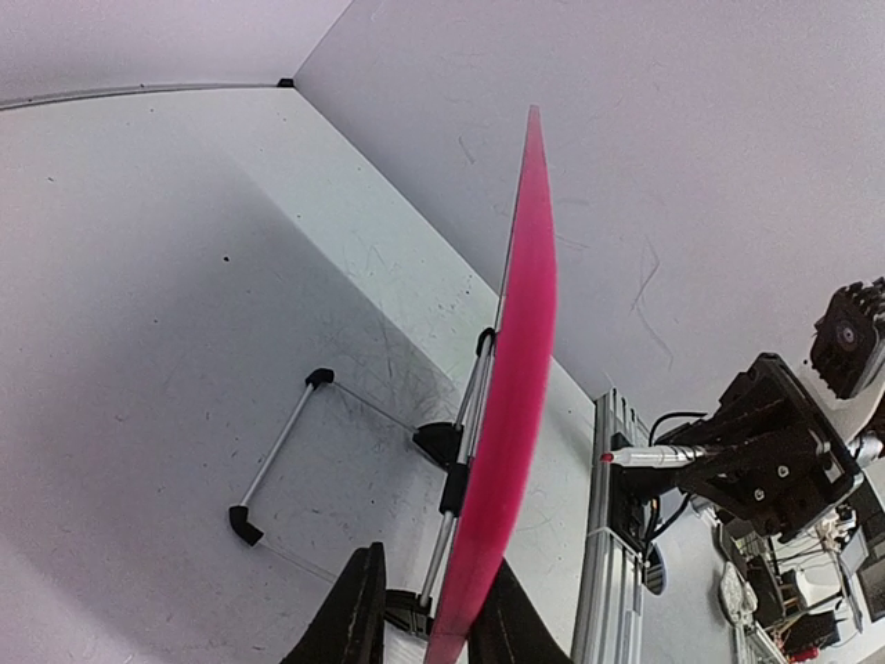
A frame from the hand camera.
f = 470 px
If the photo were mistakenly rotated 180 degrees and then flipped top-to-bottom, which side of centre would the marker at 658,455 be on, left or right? left
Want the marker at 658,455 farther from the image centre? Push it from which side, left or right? left
